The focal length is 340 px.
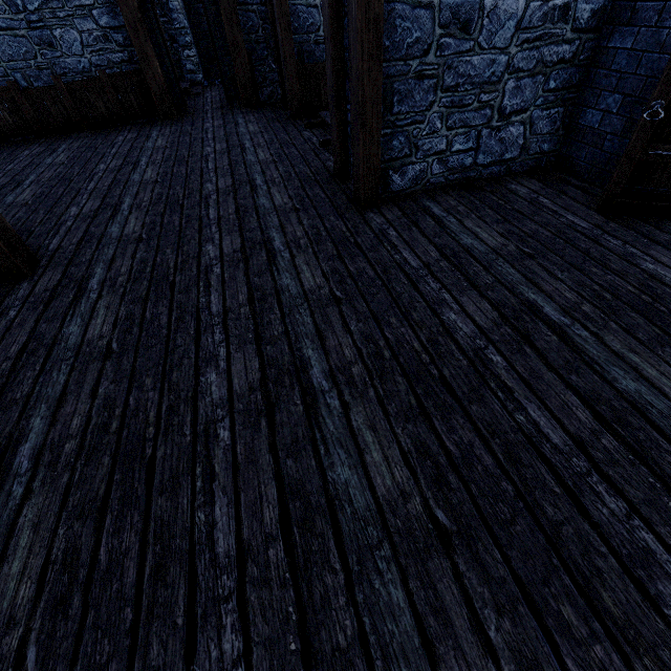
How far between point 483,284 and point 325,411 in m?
1.92

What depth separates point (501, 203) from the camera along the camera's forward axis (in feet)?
13.6

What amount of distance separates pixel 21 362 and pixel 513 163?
239 inches

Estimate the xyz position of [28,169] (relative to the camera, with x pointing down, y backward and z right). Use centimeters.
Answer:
(-327, -660, -603)

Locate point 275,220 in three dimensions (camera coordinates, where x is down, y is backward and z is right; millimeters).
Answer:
(-1469, -4293, -771)

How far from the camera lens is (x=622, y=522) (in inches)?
66.8

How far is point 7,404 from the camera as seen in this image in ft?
8.27

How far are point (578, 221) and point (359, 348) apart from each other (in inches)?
120

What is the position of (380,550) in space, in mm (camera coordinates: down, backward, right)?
(1084, -1688, 224)

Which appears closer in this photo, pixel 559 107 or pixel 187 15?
pixel 559 107

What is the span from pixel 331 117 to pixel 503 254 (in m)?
3.02

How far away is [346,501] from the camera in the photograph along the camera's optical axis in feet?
6.11

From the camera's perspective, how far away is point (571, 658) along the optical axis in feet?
4.51

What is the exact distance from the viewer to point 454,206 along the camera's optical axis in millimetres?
4211

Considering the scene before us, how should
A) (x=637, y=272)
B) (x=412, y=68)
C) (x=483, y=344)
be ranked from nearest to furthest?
(x=483, y=344) → (x=637, y=272) → (x=412, y=68)

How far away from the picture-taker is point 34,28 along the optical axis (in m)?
7.25

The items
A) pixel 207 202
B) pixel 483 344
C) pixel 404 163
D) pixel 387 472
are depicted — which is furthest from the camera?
pixel 207 202

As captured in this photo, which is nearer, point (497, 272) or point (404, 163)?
point (497, 272)

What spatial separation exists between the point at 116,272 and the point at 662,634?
191 inches

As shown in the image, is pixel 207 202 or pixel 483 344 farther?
pixel 207 202

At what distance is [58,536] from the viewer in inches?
72.8

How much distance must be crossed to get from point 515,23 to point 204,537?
5.42m

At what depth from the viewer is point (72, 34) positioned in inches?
293
